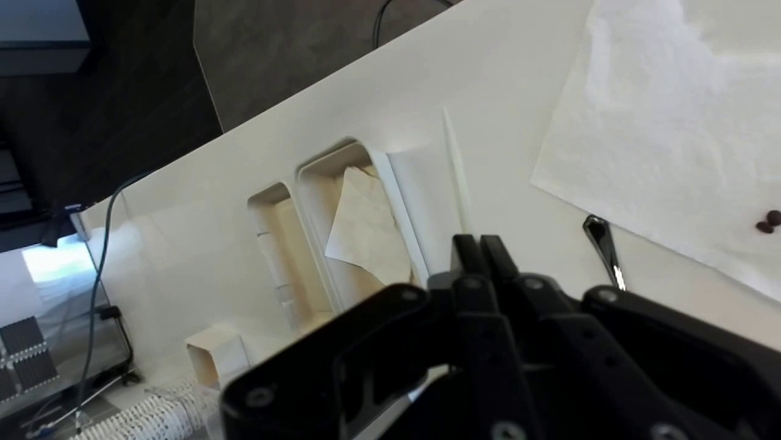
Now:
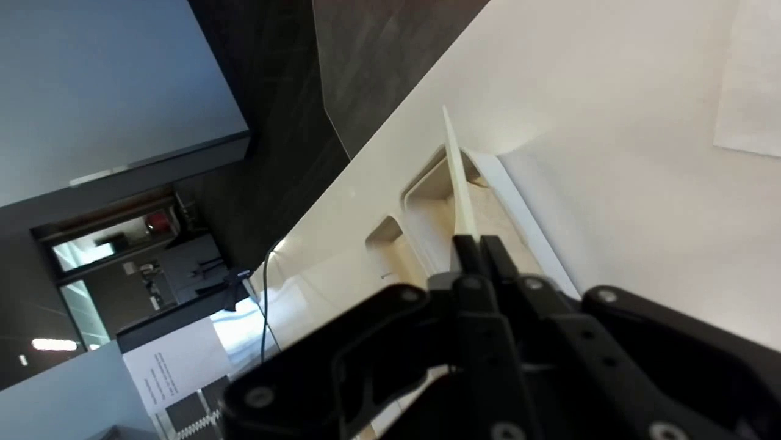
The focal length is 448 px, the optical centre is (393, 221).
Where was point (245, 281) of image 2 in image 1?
[74, 215]
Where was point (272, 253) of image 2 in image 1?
[121, 192]
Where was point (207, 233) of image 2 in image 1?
[5, 149]
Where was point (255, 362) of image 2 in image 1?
[73, 306]
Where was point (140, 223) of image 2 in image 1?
out of view
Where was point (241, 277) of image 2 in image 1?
[69, 211]
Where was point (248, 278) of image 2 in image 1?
[78, 213]
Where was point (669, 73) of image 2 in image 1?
[515, 130]
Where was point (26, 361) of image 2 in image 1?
out of view
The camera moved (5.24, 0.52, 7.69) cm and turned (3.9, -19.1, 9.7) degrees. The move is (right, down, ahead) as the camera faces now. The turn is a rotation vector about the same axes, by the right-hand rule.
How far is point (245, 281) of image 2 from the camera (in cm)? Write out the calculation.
In image 1: (74, 215)
Lens distortion: small
Without the rotation = (74, 215) rotated by (-3.9, 19.1, -9.7) degrees = (265, 279)
Parallax in x = 265 - 245 = 20 px
Pixels from centre = 265 - 393 = -128 px
Depth = (focal length * move right - pixels from centre * move ahead) / parallax = (448 * 5.24 - (-128) * 7.69) / 20 = (2347.52 - (-984.32)) / 20 = 3331.84 / 20 = 166.6 cm
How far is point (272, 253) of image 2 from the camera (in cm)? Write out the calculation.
In image 1: (121, 192)
Lens distortion: small
Without the rotation = (121, 192) rotated by (-3.9, 19.1, -9.7) degrees = (297, 253)
Parallax in x = 297 - 272 = 25 px
Pixels from centre = 297 - 393 = -96 px
Depth = (focal length * move right - pixels from centre * move ahead) / parallax = (448 * 5.24 - (-96) * 7.69) / 25 = (2347.52 - (-738.24)) / 25 = 3085.76 / 25 = 123.4 cm
